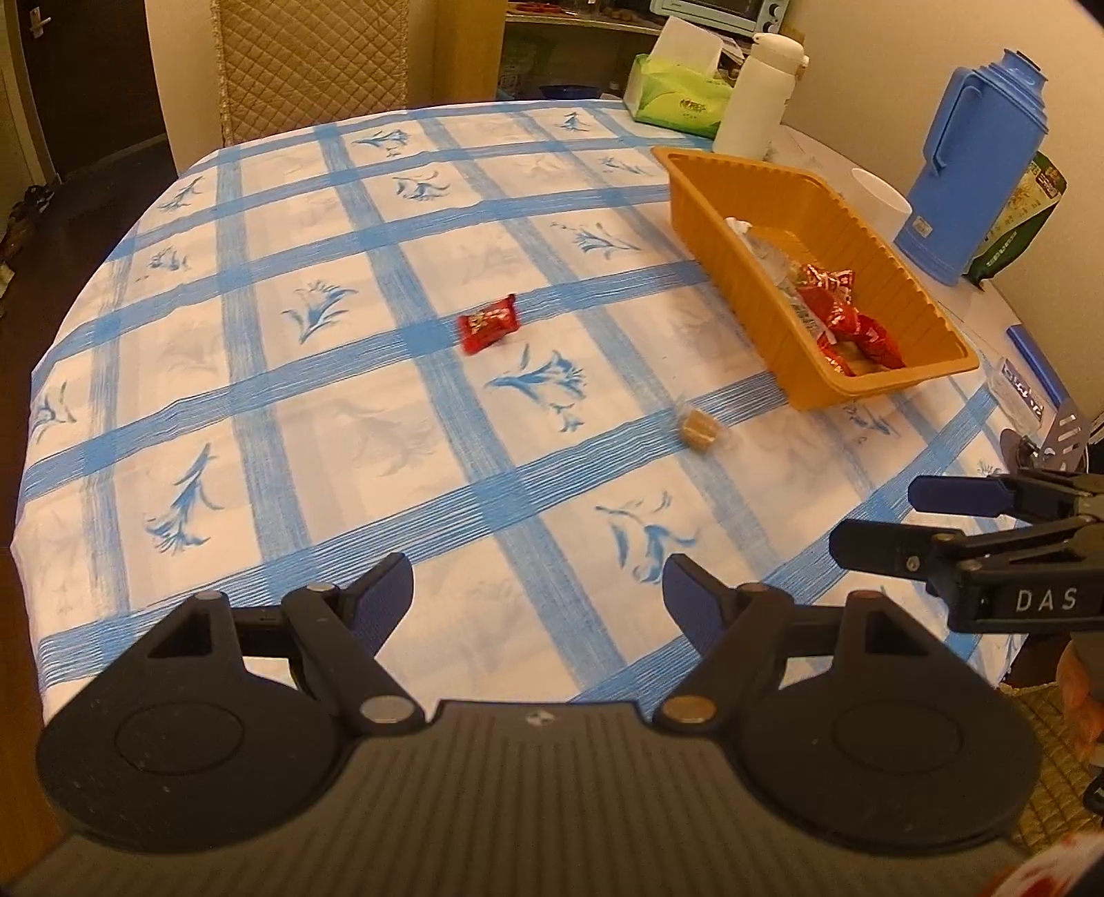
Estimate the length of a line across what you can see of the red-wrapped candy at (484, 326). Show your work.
True size ~ 3.7 cm
Endpoints: (460, 337), (517, 313)
Size in pixels = sqrt((517 - 460)**2 + (337 - 313)**2) = 62 px
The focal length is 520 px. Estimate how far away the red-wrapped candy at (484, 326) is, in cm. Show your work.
Distance = focal length * true size / size in pixels = 520 * 3.7 / 62 = 31.0 cm
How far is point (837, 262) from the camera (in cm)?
42.4
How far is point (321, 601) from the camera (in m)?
0.089
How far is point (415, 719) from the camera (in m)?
0.058
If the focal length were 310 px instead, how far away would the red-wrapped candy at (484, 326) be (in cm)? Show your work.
Distance = focal length * true size / size in pixels = 310 * 3.7 / 62 = 18.5 cm
